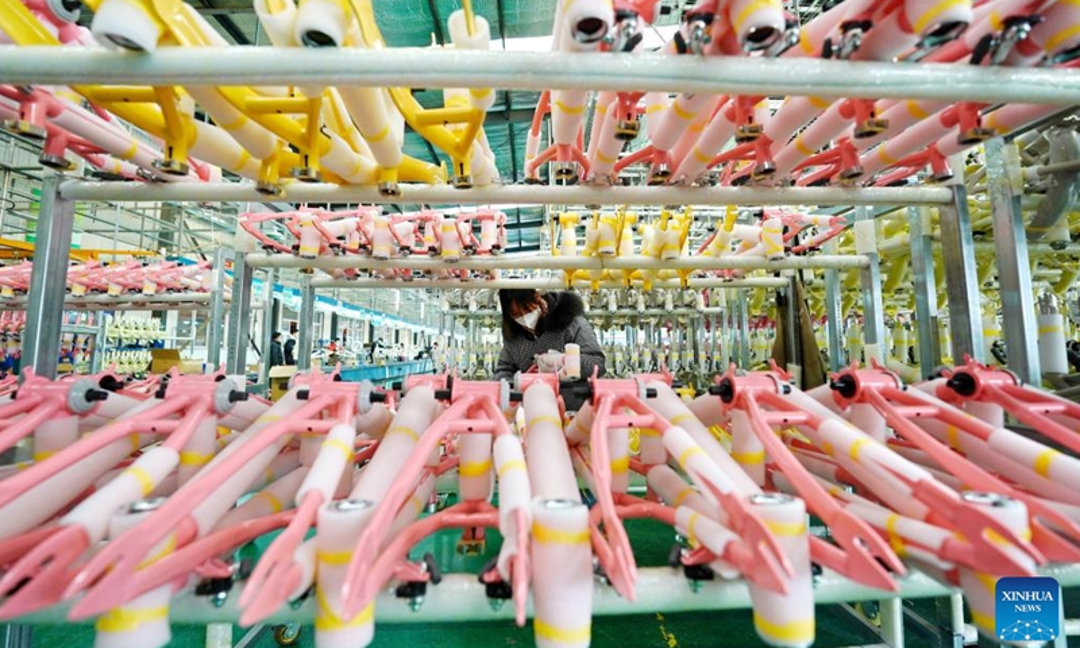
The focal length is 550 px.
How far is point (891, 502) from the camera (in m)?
0.914
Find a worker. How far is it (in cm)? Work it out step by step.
Pixel: (546, 335)
Endpoints: (498, 300), (604, 373)
Size in pixels = sqrt((604 - 498)**2 + (373 - 300)**2) = 129 px
Physical size ~ 59.0 cm
Distance = focal length * physical size / size in pixels = 550 * 59.0 / 129 = 251.6 cm
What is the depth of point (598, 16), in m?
0.813
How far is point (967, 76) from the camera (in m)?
0.892
